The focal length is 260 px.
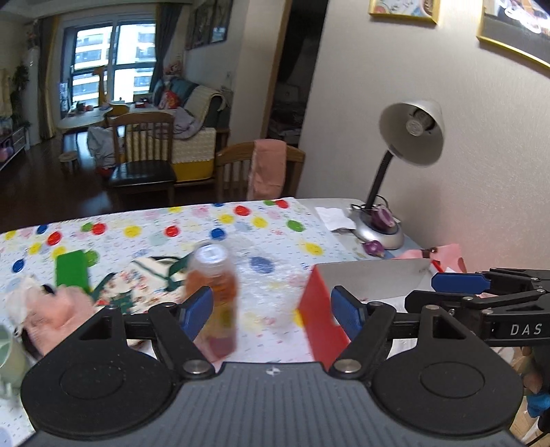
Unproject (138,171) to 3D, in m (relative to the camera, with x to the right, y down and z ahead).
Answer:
(-0.851, -0.360, 1.449)

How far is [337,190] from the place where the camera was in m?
1.033

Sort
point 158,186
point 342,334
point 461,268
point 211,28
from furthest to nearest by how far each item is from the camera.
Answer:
point 211,28, point 158,186, point 461,268, point 342,334

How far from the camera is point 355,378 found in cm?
5.1

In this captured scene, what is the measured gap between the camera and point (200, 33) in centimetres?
246.6

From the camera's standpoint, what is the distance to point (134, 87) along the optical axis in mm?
3545

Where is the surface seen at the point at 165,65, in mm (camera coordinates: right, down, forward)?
(-1842, -2810, 3518)

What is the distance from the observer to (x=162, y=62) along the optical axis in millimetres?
3463

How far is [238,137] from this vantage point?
2060 mm

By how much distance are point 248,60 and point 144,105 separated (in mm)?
2456

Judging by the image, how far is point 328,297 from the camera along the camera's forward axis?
32.4 cm

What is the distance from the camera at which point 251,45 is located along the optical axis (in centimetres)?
162.3

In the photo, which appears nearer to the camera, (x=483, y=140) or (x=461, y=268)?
(x=483, y=140)

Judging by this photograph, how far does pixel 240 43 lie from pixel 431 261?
6.550 feet

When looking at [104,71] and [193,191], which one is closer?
[193,191]

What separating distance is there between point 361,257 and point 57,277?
644 mm

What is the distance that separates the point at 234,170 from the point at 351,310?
1089mm

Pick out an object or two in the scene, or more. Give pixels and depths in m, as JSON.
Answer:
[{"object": "soft pink plush toy", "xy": [58, 313], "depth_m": 0.228}, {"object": "flat green rectangle", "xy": [72, 268], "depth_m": 0.358}]
